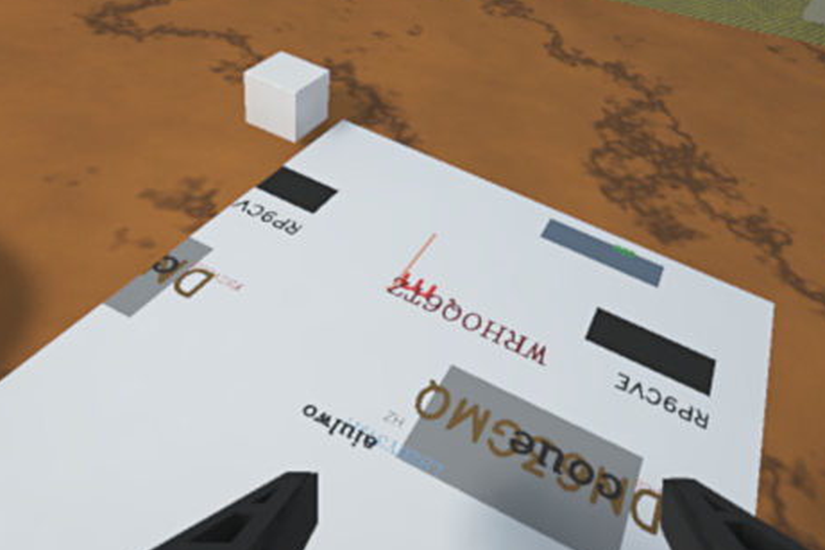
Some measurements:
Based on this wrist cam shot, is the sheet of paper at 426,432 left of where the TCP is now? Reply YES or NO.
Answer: YES
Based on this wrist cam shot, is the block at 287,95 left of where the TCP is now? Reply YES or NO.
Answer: YES
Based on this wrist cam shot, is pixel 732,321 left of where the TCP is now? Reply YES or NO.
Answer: NO
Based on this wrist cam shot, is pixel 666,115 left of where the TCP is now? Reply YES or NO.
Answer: NO
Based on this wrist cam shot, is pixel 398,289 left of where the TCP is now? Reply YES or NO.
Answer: YES
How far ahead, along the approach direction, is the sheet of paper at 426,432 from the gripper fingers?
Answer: 6.3 centimeters
